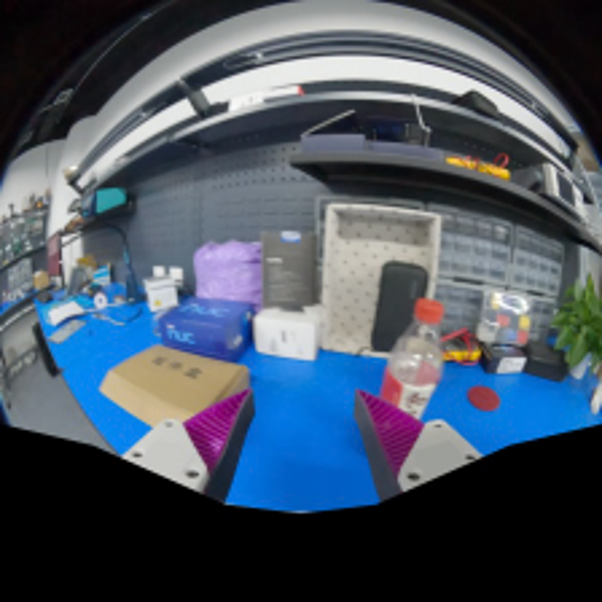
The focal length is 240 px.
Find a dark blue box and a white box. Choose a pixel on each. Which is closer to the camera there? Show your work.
Dark blue box: pixel (205, 326), depth ≈ 46.0 cm
White box: pixel (286, 331), depth ≈ 52.9 cm
Compare the depths: 46.0 < 52.9
Closer: dark blue box
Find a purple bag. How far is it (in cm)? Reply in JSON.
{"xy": [229, 270], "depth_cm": 61.4}
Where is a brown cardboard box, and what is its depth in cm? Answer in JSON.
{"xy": [167, 382], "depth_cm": 32.2}
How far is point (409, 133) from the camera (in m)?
0.462
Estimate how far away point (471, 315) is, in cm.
52.0
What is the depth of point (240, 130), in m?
0.654
